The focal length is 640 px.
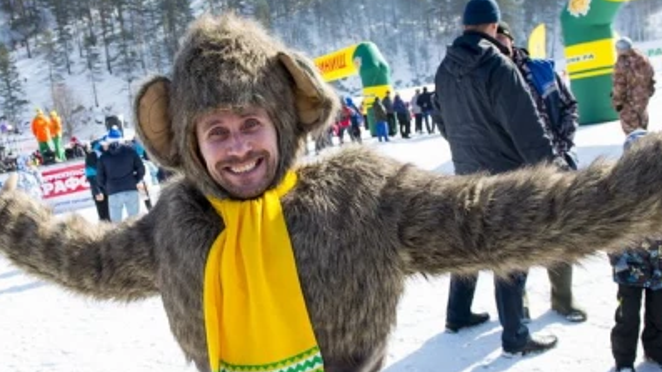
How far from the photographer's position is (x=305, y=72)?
157 cm

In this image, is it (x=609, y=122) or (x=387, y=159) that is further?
(x=609, y=122)

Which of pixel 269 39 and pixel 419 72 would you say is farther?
pixel 419 72

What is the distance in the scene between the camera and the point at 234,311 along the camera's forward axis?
1.45 meters

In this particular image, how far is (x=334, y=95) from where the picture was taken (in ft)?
5.37

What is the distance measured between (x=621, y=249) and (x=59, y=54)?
63397mm

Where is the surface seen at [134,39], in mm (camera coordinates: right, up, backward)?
(-18249, 13589, -58470)

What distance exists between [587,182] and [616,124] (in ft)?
38.8

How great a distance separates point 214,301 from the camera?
1.46 metres

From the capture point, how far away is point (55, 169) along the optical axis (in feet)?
48.1

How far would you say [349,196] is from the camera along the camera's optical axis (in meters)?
1.53

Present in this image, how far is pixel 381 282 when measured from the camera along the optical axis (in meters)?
1.51

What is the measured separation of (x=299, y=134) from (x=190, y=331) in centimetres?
57

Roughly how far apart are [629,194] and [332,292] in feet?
2.13

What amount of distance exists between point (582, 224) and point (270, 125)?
0.72 metres

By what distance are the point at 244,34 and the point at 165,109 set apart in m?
0.29

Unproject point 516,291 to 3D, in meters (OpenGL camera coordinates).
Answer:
(0.98, -0.57, -3.51)

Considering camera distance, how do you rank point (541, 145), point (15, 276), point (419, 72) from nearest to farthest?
point (541, 145) < point (15, 276) < point (419, 72)

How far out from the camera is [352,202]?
59.8 inches

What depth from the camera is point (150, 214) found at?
5.90ft

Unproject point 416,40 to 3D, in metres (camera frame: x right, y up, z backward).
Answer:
(8.18, 14.18, -64.95)

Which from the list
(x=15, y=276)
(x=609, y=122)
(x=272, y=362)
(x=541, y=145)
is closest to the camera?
(x=272, y=362)

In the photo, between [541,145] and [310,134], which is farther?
[541,145]
